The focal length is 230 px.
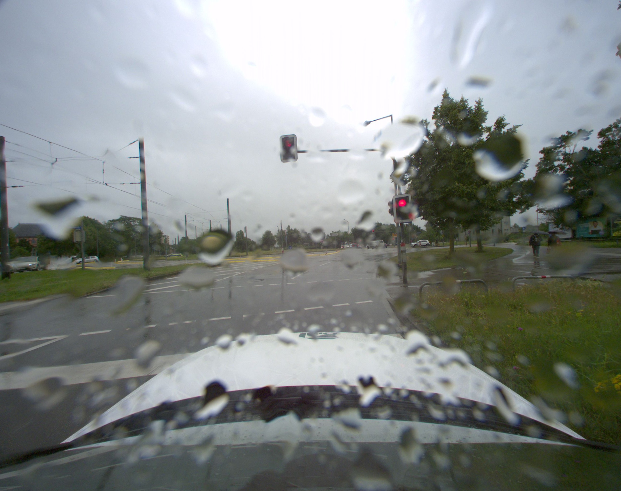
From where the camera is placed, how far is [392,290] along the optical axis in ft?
23.9

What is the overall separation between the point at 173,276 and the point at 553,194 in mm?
52796

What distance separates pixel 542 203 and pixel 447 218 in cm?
3428

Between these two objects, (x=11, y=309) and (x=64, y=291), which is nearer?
(x=11, y=309)

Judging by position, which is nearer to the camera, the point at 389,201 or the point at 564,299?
the point at 564,299

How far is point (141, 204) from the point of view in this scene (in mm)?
14454

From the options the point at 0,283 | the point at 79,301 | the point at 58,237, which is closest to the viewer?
the point at 79,301

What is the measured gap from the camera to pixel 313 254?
31929mm

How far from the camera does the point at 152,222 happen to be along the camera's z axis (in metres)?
73.3

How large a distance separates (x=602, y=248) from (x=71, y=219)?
8800cm

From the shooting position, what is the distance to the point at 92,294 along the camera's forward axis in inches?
307

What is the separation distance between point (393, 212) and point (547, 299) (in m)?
4.75

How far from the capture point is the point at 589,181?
30.9m

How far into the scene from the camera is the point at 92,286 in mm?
8584

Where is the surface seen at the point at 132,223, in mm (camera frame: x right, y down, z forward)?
(-59672, -6558, 76000)

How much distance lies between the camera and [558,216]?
110 feet

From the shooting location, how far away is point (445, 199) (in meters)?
15.0

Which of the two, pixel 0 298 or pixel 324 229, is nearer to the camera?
pixel 0 298

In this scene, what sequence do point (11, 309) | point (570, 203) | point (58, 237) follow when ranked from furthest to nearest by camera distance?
1. point (58, 237)
2. point (570, 203)
3. point (11, 309)

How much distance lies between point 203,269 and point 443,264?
48.9 ft

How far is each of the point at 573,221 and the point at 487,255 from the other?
29.3 meters

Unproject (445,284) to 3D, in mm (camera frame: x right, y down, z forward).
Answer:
(2993, 899, 5300)

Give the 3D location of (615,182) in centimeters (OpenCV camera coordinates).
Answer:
(3844, -781, 2976)
